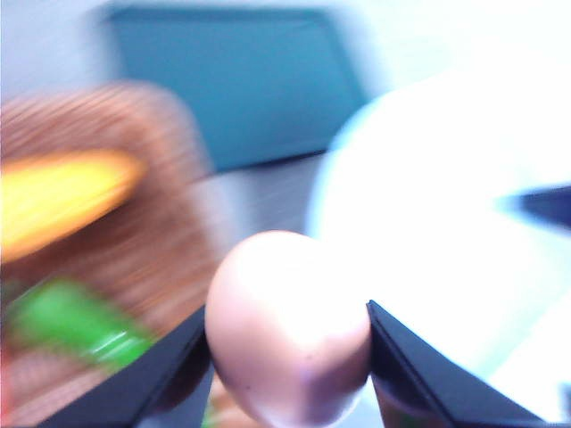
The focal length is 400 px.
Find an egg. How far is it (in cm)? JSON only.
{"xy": [288, 325], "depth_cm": 8.9}
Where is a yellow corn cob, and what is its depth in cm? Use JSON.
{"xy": [58, 192], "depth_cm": 23.0}
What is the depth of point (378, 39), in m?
0.502
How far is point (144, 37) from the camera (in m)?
0.346
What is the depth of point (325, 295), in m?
0.094
